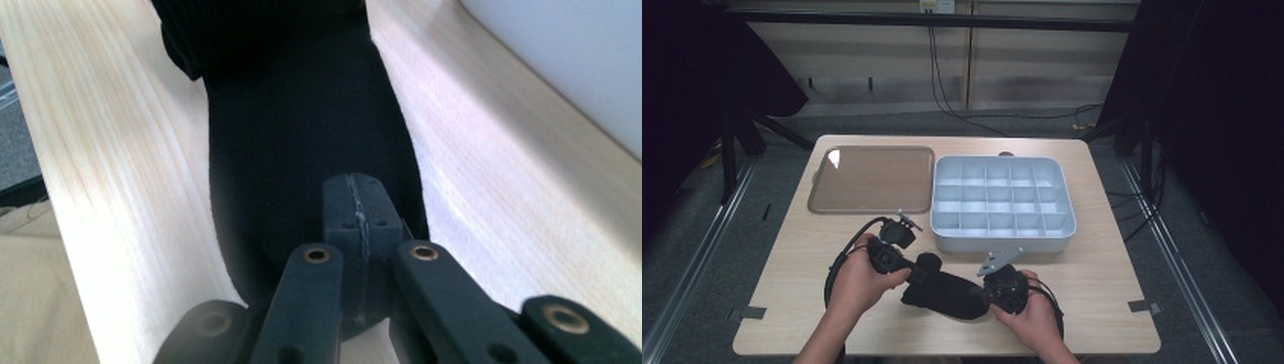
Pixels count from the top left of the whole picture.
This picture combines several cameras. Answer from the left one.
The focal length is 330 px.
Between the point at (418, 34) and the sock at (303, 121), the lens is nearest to the sock at (303, 121).
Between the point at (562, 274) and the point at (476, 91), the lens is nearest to the point at (562, 274).
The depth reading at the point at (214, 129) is 0.150 meters.
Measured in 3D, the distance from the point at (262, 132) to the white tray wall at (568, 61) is 0.125 meters.
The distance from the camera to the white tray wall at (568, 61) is 0.127 meters.
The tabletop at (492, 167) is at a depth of 0.134 meters.
